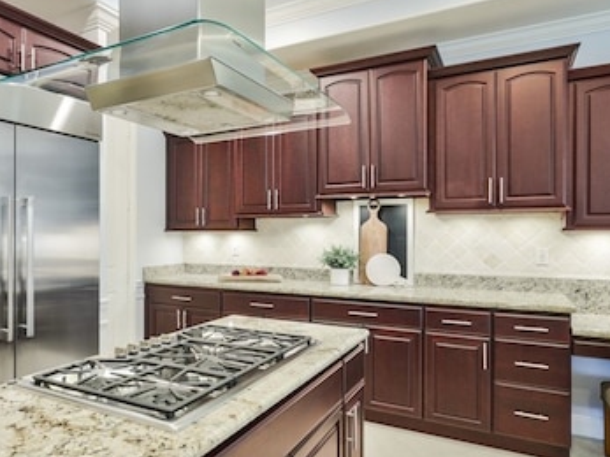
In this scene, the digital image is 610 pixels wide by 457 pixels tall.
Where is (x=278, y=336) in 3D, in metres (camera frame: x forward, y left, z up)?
(2.00, 0.12, -0.44)

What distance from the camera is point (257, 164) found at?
429 centimetres

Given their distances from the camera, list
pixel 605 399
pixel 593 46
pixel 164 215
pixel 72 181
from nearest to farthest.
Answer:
pixel 72 181
pixel 605 399
pixel 593 46
pixel 164 215

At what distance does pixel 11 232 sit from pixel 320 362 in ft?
5.85

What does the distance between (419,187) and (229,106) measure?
2377 millimetres

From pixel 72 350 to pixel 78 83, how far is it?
185 cm

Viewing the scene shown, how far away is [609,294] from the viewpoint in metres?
3.70

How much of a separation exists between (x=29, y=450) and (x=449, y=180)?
340cm

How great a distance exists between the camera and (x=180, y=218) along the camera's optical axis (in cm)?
458

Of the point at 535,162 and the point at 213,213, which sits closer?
the point at 535,162

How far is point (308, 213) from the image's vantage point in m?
4.13

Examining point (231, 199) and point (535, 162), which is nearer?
point (535, 162)

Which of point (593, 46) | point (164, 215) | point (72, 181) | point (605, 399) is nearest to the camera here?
point (72, 181)

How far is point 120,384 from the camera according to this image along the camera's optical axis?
1305 millimetres

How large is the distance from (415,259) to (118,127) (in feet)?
8.42

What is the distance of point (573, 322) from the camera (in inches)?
135

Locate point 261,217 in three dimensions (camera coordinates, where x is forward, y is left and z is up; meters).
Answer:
(4.29, 0.41, 0.10)

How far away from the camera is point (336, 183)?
4.01m

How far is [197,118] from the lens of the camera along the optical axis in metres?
1.80

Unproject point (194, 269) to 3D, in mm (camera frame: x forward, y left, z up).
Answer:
(4875, 1146, -423)

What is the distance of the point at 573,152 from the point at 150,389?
3.26 metres

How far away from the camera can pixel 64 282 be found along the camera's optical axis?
2.70m

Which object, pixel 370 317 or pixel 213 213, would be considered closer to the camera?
pixel 370 317
